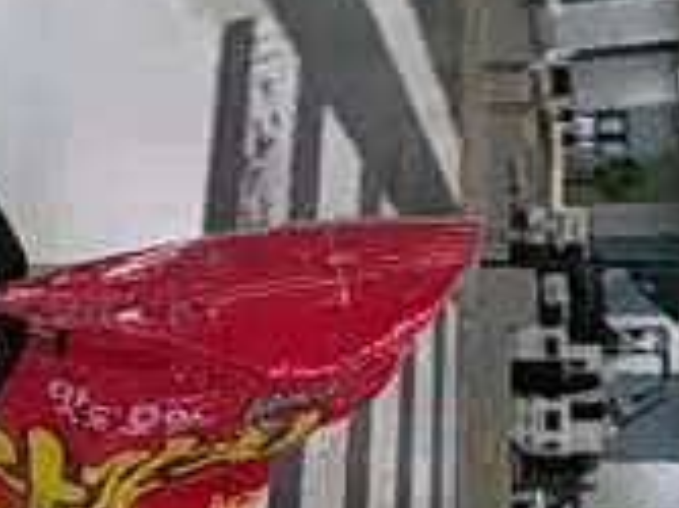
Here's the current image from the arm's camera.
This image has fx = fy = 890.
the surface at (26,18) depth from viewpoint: 0.48 m
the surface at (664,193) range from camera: 15.36 m
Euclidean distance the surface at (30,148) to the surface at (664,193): 15.97 m
